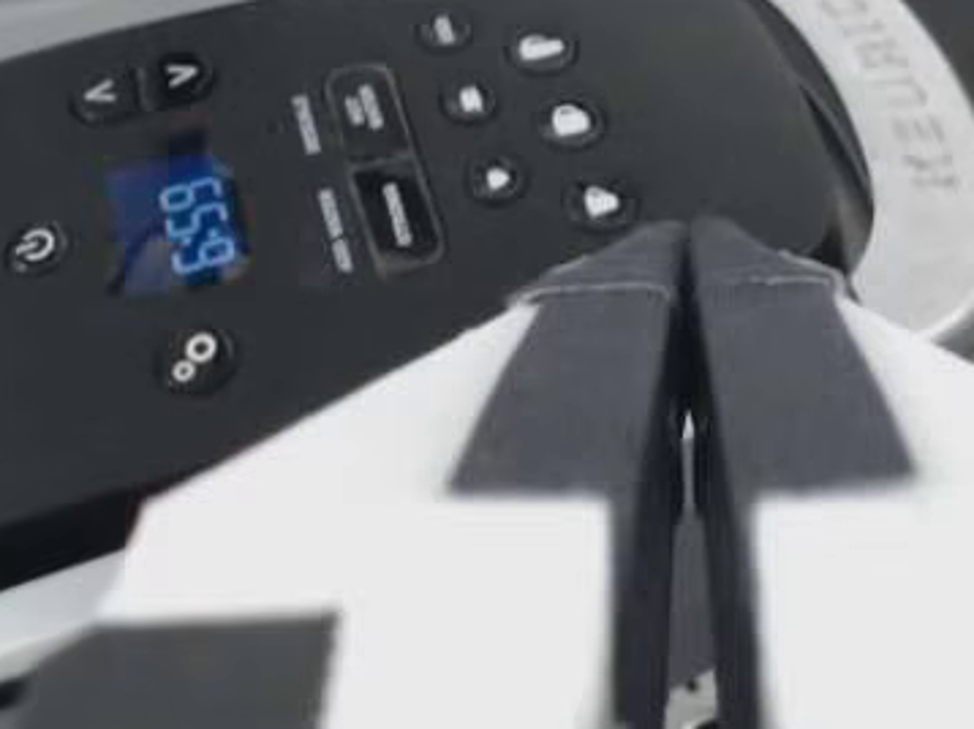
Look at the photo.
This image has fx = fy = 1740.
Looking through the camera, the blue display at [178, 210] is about 24.8 cm away.
